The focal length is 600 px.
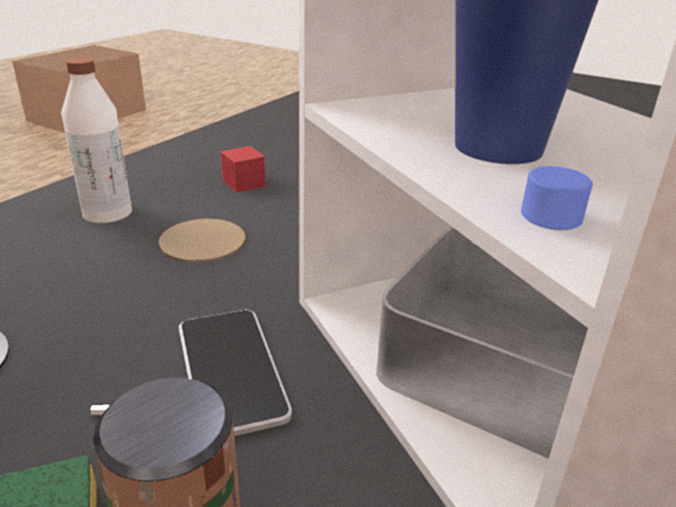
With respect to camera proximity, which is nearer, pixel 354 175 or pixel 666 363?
pixel 666 363

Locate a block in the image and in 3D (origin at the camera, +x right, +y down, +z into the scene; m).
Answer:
[243,169], at (-0.132, -0.118, 0.828)

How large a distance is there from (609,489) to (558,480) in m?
0.050

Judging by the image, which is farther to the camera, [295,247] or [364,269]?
[295,247]

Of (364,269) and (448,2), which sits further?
(364,269)

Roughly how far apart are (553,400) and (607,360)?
16.7 centimetres

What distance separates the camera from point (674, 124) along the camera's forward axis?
0.672 feet

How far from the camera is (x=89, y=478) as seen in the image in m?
0.388

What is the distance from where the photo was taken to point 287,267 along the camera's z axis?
0.671m

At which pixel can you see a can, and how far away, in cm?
(170,458), 30.2 cm

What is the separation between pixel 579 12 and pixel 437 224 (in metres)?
0.311

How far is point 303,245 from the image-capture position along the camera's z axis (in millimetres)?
569

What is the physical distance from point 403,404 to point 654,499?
0.600 ft

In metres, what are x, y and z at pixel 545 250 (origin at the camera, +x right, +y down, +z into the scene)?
(0.102, -0.001, 0.296)

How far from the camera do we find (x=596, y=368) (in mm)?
259

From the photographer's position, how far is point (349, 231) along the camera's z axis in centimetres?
58.5

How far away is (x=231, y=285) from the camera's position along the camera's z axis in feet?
2.089

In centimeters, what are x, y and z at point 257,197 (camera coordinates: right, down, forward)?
(-11.3, -7.9, 82.9)

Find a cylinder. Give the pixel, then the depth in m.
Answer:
(556, 198), 0.306 m

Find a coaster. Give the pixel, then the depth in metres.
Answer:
[202, 241], 0.709 metres

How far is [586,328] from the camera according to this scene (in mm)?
562
